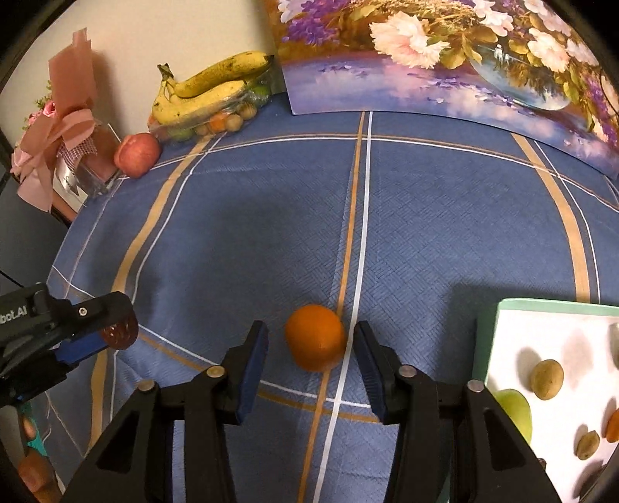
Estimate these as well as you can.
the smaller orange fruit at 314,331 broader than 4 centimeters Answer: no
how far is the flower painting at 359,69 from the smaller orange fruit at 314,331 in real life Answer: 27 centimeters
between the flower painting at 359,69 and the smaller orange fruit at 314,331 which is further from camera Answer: the flower painting
